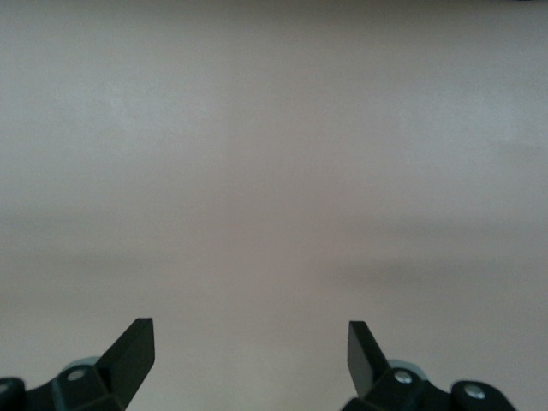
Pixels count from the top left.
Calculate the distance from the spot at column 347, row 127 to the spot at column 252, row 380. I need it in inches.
Around 19.7 inches
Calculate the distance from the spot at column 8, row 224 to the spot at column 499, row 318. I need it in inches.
Around 35.8 inches
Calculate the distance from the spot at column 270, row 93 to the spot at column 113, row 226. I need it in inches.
Around 14.2 inches
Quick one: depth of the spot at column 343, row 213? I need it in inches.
Around 22.7 inches
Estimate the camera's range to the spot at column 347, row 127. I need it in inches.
Around 21.8 inches
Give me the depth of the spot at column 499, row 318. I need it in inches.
Around 23.7 inches
